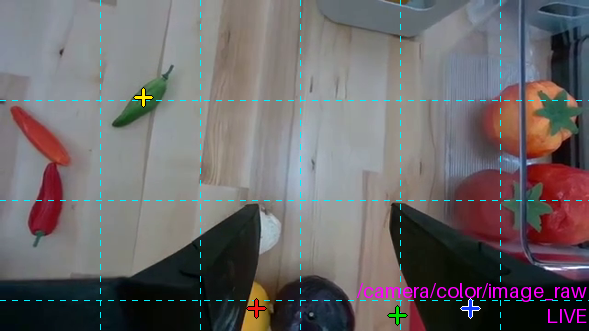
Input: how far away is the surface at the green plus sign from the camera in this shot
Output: Looks like 11.4in.
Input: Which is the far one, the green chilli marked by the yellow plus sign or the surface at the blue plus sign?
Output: The green chilli marked by the yellow plus sign is the more distant one.
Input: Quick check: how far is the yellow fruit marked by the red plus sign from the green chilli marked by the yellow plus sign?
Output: approx 7.5in
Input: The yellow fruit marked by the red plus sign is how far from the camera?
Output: Approximately 8.8in.
